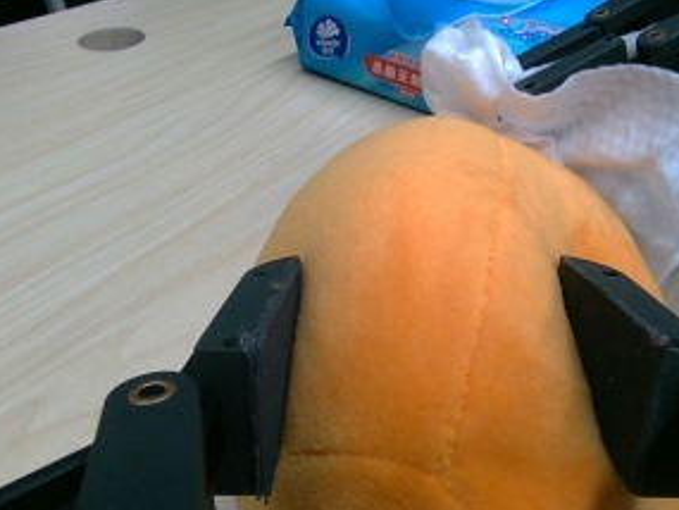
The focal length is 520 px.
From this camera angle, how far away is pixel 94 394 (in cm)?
19.3

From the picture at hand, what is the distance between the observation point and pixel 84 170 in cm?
29.6

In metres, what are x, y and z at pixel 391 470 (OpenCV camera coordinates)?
(0.008, 0.034, 0.080)

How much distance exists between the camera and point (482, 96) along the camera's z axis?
14.1cm

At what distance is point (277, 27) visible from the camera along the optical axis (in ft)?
1.48

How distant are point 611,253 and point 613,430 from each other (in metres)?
0.04

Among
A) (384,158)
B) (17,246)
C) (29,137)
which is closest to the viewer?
(384,158)

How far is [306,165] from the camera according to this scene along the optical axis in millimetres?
298

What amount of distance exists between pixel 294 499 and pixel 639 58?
0.14m

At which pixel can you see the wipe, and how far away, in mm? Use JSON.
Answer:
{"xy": [603, 120], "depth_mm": 129}

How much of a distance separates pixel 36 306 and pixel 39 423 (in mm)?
58

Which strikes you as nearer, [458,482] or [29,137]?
[458,482]

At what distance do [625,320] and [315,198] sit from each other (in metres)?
0.07

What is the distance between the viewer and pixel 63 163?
30.1cm

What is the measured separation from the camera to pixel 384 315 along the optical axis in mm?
87

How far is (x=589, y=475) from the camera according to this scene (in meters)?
0.08

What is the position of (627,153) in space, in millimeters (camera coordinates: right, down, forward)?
(74, -26, 127)

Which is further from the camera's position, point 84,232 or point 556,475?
point 84,232
